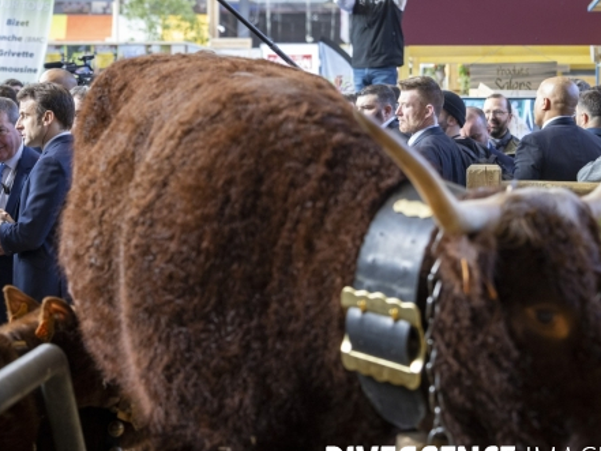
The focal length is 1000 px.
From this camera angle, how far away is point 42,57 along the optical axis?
10.3 m

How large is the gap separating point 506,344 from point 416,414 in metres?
0.26

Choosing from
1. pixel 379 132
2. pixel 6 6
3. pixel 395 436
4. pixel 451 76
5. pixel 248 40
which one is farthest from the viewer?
pixel 248 40

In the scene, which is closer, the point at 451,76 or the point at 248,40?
the point at 451,76

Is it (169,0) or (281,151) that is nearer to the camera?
(281,151)

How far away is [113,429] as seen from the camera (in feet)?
10.0

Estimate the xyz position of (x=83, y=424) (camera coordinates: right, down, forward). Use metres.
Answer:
(-0.67, 0.61, 3.05)

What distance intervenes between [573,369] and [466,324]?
241mm

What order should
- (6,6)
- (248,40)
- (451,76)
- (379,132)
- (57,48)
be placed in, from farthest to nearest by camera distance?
1. (248,40)
2. (57,48)
3. (451,76)
4. (6,6)
5. (379,132)

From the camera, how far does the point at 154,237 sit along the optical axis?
2428 millimetres

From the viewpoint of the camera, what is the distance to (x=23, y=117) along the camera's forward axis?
5.59 m

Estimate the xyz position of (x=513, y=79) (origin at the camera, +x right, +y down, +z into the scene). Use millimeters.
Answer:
(2583, -1773, 12173)

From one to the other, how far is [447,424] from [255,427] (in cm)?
45

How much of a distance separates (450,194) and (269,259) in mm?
485

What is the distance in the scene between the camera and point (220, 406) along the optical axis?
2336 millimetres

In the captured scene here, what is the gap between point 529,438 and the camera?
6.99 feet

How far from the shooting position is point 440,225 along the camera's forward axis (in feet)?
6.60

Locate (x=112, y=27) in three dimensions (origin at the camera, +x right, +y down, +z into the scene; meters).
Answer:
(-6.23, -6.54, 32.77)

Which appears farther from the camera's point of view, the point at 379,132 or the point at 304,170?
the point at 304,170

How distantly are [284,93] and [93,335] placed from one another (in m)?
0.90

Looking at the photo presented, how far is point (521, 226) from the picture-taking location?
2.09 m

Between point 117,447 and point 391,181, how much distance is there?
135 centimetres

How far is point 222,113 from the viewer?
247cm
